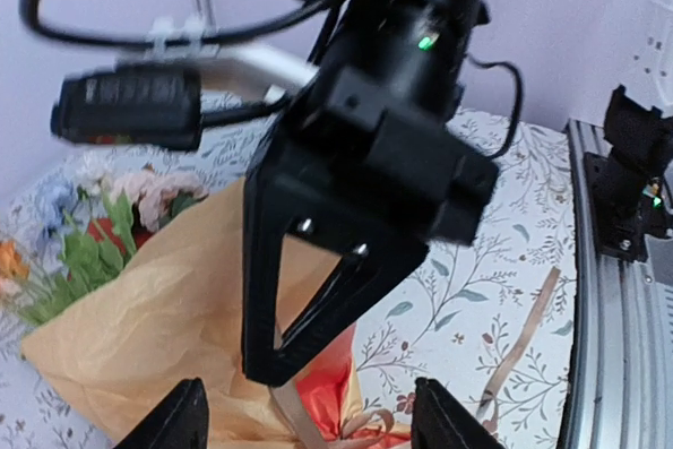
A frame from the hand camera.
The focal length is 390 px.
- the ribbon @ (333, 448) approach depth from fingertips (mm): 48
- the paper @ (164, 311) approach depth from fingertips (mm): 114
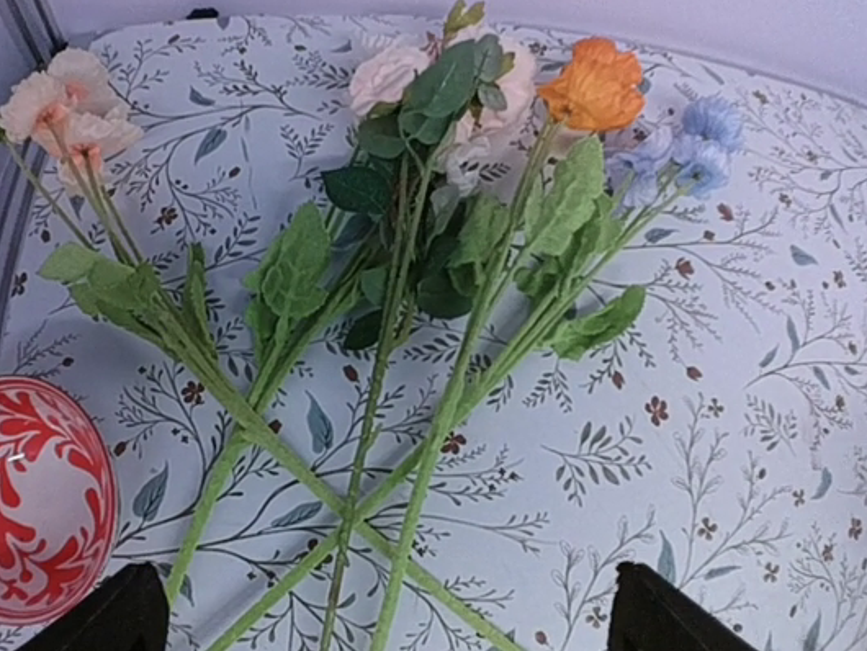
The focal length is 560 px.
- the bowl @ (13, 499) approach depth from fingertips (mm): 111
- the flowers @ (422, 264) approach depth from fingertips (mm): 212
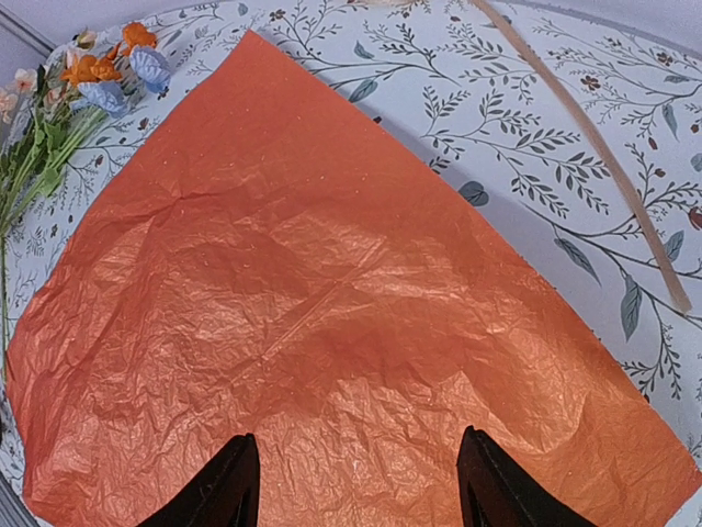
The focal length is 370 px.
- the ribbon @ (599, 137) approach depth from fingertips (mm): 167
